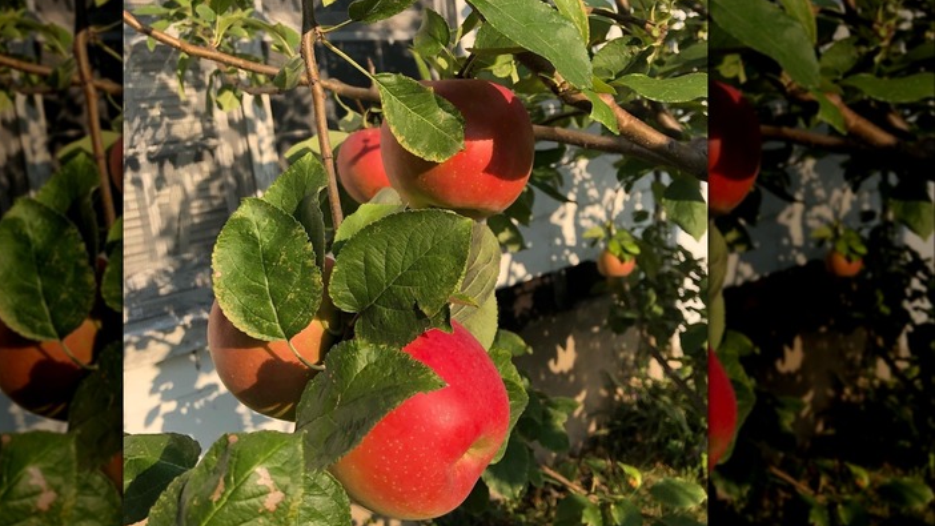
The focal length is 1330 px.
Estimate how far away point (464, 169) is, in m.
0.643
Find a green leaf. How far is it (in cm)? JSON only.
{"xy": [522, 19], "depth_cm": 59.1}
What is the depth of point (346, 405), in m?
0.522
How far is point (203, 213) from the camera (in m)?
0.586
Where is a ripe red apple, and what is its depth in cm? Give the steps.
Location: (432, 434)
Opposite edges: (380, 513), (486, 353)
Apparent size = √((486 - 380)² + (513 - 353)²) = 192 px
Physical size ≈ 8.3 cm
Distance from the camera = focal length · physical size / apparent size = 1330 · 8.3 / 192 = 57.5 cm
